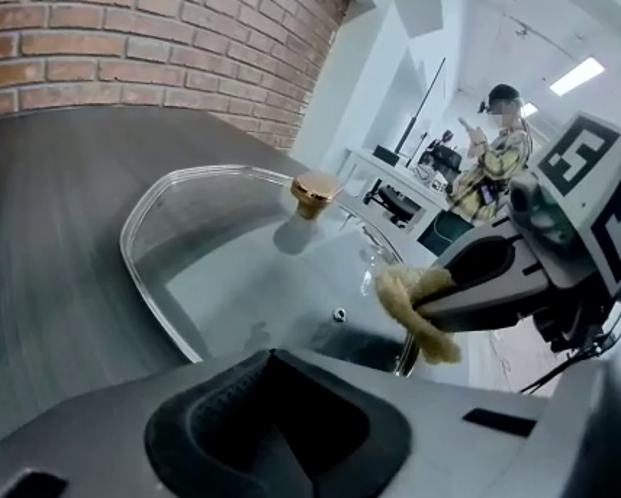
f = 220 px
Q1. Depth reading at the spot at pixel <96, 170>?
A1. 16.5 centimeters

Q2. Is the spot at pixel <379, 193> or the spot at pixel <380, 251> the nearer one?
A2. the spot at pixel <380, 251>

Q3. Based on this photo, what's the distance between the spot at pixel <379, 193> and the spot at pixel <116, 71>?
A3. 187.1 centimeters

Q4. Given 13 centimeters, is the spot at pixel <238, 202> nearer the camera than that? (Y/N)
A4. N

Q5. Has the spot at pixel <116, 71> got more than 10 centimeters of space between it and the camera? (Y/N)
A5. Y

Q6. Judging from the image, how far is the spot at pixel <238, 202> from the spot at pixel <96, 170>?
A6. 17.4 centimeters

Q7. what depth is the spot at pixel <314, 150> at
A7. 105.4 centimeters

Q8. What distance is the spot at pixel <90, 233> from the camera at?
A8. 11.7 centimeters

